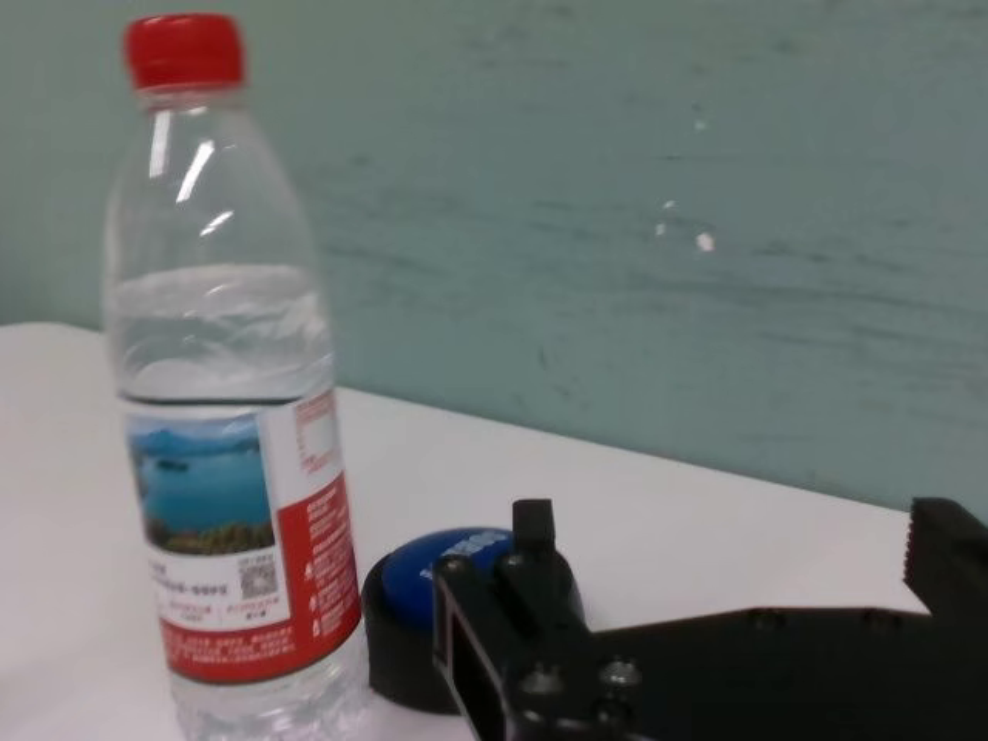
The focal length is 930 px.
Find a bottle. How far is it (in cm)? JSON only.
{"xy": [213, 301], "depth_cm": 25.8}
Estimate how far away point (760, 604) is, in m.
0.382
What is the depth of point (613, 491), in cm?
49.3
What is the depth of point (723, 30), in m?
0.443
